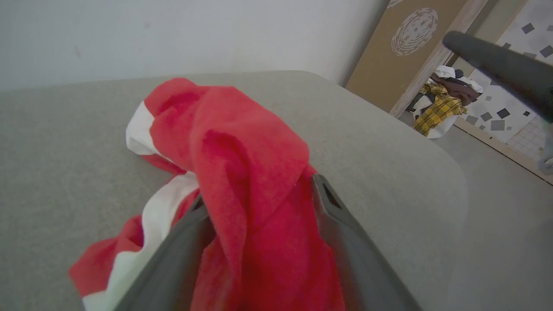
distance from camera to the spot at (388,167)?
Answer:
312 millimetres.
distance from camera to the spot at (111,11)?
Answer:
360 millimetres.
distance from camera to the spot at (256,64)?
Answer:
657 millimetres.
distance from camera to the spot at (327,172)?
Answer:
253 millimetres.
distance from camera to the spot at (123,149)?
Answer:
190 millimetres.
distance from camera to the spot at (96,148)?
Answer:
183 millimetres.
